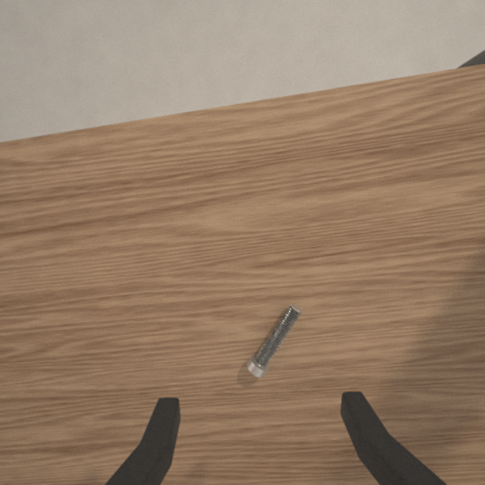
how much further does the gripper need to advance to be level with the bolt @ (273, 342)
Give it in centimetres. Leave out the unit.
11.3
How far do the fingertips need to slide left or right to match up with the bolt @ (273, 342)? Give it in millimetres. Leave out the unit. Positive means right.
+20
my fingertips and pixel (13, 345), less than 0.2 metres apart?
No.
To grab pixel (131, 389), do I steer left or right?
left
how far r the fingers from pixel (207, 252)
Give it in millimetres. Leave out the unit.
148
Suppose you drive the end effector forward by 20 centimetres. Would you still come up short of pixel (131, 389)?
No.
